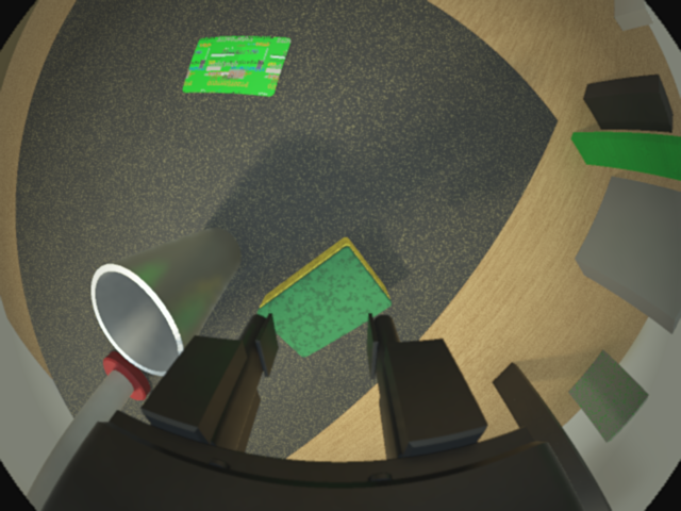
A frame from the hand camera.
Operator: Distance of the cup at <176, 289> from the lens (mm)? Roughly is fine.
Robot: Looks like 97 mm.
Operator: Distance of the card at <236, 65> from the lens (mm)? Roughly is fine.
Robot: Looks like 143 mm.
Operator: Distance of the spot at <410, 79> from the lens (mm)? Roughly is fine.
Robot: Looks like 151 mm.
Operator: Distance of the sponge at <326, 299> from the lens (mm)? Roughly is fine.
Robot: Looks like 178 mm.
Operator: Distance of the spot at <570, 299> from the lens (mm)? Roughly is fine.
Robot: Looks like 1120 mm.
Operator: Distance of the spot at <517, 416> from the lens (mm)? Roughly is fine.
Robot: Looks like 967 mm.
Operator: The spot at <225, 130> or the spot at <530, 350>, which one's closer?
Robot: The spot at <225, 130> sits closer.
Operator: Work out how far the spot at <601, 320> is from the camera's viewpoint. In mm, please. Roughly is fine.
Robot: About 1232 mm.
